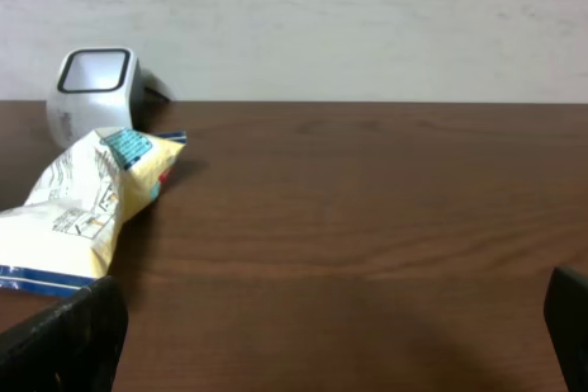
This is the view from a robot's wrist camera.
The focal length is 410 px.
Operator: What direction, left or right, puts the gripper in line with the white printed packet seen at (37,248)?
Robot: Left for the white printed packet seen at (37,248).
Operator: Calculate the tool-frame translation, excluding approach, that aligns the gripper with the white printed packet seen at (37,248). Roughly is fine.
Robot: Go 19 cm to the left and 9 cm down.
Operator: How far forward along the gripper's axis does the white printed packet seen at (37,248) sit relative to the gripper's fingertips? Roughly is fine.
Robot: It's 15 cm.
